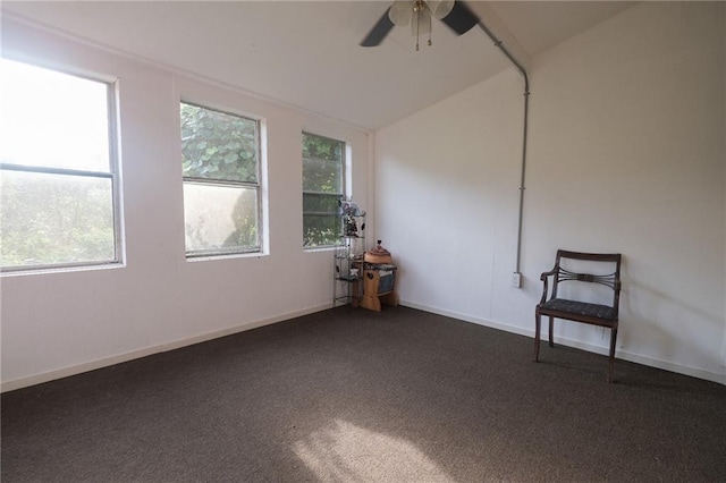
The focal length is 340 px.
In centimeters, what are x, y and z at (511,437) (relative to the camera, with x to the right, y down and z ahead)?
(85, 112, 196)

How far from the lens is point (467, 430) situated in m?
2.02

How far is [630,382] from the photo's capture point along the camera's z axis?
8.61 feet

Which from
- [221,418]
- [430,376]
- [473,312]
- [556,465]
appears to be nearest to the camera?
[556,465]

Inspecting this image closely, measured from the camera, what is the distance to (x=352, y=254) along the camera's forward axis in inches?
187

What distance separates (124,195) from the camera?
2752 millimetres

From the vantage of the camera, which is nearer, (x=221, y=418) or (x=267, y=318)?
(x=221, y=418)

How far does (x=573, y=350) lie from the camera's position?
10.6 feet

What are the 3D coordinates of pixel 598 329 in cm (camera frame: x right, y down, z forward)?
(220, 82, 318)

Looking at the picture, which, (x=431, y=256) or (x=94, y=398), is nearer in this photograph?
(x=94, y=398)

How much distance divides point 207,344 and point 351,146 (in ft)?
9.78

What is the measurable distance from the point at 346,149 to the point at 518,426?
373 cm

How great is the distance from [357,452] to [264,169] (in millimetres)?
2885

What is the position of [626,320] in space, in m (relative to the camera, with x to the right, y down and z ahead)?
(2.36, 0.71, 3.05)

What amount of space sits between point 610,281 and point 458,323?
61.3 inches

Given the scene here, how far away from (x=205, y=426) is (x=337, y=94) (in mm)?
3250

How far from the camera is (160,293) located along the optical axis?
2996 millimetres

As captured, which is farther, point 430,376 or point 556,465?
point 430,376

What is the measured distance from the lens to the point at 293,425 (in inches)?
80.3

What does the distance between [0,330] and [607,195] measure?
15.9 feet

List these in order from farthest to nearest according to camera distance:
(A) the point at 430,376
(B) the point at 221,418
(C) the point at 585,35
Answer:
(C) the point at 585,35, (A) the point at 430,376, (B) the point at 221,418

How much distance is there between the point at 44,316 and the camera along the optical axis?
2449mm

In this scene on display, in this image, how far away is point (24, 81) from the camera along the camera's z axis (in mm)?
2371
